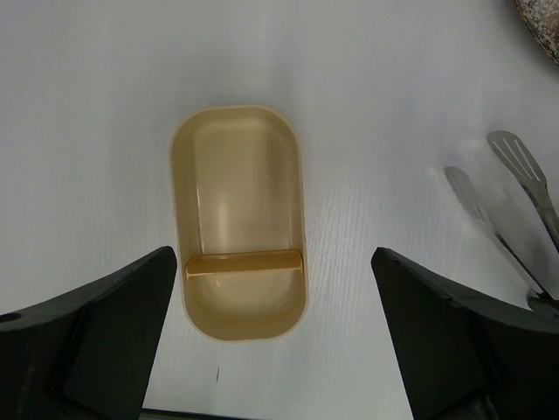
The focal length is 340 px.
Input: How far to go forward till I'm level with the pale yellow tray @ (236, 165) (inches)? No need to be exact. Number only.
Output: 6
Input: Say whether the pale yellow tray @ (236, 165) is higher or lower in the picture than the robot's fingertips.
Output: higher
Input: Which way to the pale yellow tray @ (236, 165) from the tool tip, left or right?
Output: left
